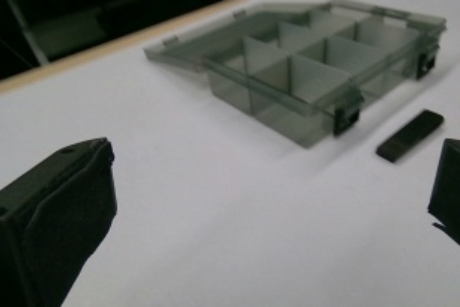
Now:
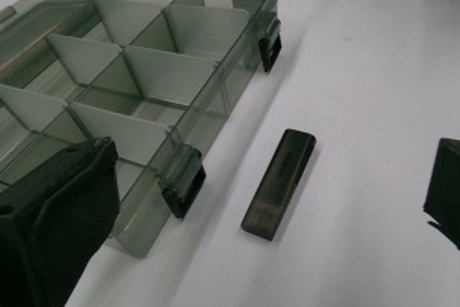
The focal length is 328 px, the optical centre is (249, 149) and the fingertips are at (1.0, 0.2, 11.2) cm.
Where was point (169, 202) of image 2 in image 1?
[336, 117]
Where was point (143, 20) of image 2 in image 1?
[340, 25]
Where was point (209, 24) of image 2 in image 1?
[385, 38]
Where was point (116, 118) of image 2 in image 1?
[317, 66]
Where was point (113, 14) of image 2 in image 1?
[318, 20]
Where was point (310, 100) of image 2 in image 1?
[447, 102]
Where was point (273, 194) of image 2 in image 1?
[405, 138]
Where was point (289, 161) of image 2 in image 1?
[420, 126]
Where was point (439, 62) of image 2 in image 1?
out of view
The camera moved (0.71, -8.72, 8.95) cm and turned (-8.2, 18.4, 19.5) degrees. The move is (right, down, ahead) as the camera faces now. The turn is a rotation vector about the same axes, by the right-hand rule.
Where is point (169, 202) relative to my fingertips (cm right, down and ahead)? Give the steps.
In image 1: (336, 117)
Lens distortion: small
Corrected for the turn = (336, 117) rotated by (8.2, -18.4, -19.5) degrees = (208, 61)
Disparity in y = 61 - 202 = -141 px
Pixels from centre = 61 - 149 = -88 px
Depth = (focal length * move down - pixels from centre * move ahead) / disparity = (328 * (-8.72) - (-88) * 8.95) / (-141) = (-2860.16 - (-787.6)) / (-141) = -2072.56 / (-141) = 14.7 cm
Right of the camera = (x - centre x) * depth / focal length = (169 - 249) * 14.7 / 328 = -3.6 cm
Down from the camera = (y - centre y) * depth / focal length = (202 - 149) * 14.7 / 328 = 2.4 cm
Offset = (right, down, depth) - fingertips = (-3.6, 2.4, 14.7) - (1.0, 0.2, 11.2) = (-4.6, 2.2, 3.5) cm
Is that point where the fingertips would close? no
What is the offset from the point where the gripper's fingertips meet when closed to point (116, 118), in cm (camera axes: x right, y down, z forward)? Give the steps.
In image 1: (317, 66)
Lens distortion: small
Corrected for the turn = (317, 66) rotated by (8.2, -18.4, -19.5) degrees = (172, 13)
Disparity in y = 13 - 118 = -105 px
Pixels from centre = 13 - 149 = -136 px
Depth = (focal length * move down - pixels from centre * move ahead) / disparity = (328 * (-8.72) - (-136) * 8.95) / (-105) = (-2860.16 - (-1217.2)) / (-105) = -1642.96 / (-105) = 15.6 cm
Right of the camera = (x - centre x) * depth / focal length = (116 - 249) * 15.6 / 328 = -6.3 cm
Down from the camera = (y - centre y) * depth / focal length = (118 - 149) * 15.6 / 328 = -1.5 cm
Offset = (right, down, depth) - fingertips = (-6.3, -1.5, 15.6) - (1.0, 0.2, 11.2) = (-7.3, -1.7, 4.4) cm
Is that point where the fingertips would close? no
